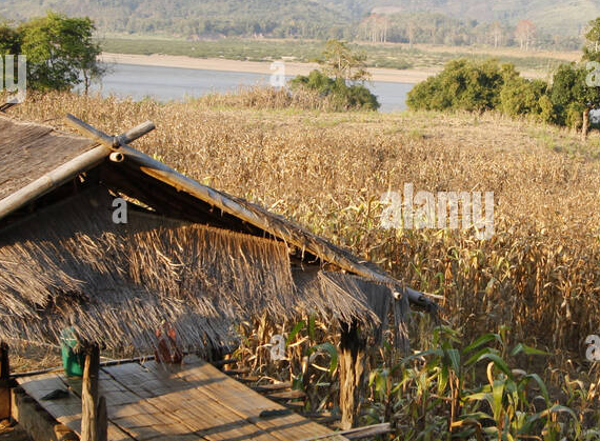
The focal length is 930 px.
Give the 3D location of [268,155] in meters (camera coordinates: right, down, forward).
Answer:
(-0.47, -1.04, 15.20)

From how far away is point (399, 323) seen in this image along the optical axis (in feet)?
18.3

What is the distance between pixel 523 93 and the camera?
3109cm

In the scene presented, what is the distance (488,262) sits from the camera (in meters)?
9.51

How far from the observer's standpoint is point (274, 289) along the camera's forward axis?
5256mm

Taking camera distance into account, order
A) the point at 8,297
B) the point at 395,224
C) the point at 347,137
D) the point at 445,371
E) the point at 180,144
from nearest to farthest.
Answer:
the point at 8,297 < the point at 445,371 < the point at 395,224 < the point at 180,144 < the point at 347,137

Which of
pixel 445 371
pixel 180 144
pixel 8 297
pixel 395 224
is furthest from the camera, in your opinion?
pixel 180 144

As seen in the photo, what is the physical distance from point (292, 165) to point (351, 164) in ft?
4.72

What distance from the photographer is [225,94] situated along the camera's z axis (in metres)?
30.4

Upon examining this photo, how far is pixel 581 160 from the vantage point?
65.4 feet

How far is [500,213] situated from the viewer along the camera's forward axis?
11.0 meters

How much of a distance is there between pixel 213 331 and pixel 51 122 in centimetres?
233

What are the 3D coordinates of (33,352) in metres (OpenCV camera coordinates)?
(-2.41, 1.21, 8.94)

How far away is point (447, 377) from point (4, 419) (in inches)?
129

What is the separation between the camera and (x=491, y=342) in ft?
26.8

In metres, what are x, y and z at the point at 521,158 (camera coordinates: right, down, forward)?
(4.46, -1.27, 18.49)

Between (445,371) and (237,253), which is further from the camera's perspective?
(445,371)

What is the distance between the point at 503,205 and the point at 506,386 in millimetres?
6391

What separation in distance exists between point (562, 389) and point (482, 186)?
743 centimetres

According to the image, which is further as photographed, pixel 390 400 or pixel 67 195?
pixel 390 400

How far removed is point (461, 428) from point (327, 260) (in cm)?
184

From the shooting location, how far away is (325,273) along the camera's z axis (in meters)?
5.41

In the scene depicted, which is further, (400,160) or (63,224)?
(400,160)
